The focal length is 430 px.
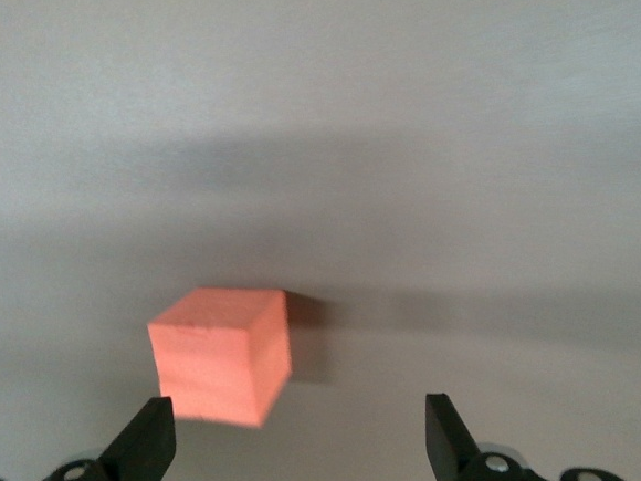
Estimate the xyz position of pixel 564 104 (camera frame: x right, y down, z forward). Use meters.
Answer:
(0.118, -0.066, 0.205)

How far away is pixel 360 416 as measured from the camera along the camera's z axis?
0.28 meters

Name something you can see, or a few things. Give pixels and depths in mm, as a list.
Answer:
- block (221,356): 217 mm

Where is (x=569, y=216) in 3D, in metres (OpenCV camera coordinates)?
(0.129, -0.013, 0.217)

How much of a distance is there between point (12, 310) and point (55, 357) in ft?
0.16

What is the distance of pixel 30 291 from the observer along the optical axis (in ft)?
1.05

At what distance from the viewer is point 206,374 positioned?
0.727 feet

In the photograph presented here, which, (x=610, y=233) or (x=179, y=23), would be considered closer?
(x=610, y=233)

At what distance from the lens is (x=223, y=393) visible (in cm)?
22.2

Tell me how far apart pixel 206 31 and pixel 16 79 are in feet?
0.45

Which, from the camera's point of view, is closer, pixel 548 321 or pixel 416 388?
pixel 548 321

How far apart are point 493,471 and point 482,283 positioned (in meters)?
0.15

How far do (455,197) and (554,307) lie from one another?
3.24 inches

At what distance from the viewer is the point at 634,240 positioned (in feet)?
0.70

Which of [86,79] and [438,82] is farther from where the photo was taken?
[86,79]

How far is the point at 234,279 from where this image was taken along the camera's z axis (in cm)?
27.4

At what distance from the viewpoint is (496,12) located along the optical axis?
0.662ft

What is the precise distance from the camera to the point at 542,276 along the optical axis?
0.23 meters
